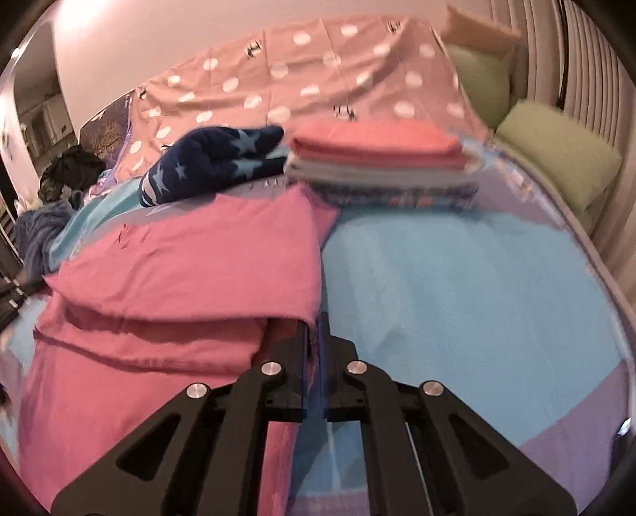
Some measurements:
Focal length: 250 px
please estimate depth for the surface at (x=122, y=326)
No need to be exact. approx. 0.16 meters
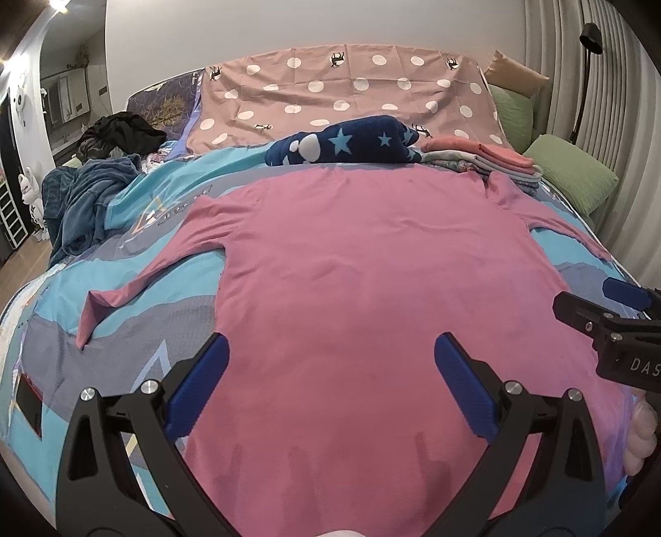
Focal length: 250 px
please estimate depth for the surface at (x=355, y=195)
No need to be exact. approx. 0.35 meters
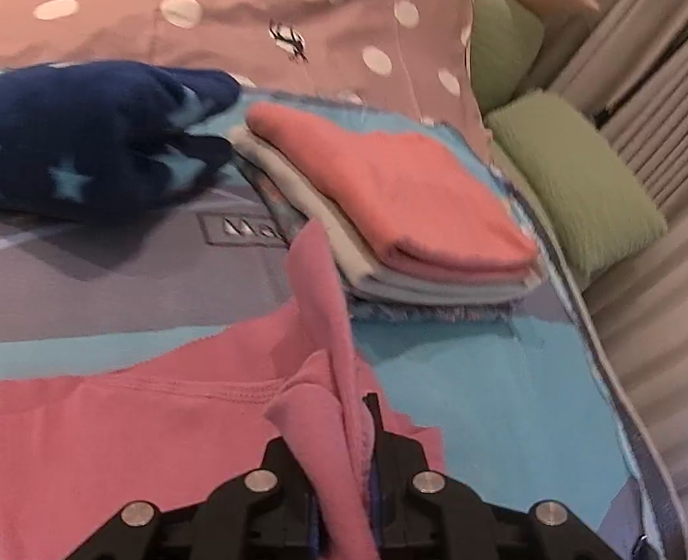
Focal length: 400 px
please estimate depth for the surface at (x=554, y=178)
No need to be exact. approx. 0.89 meters
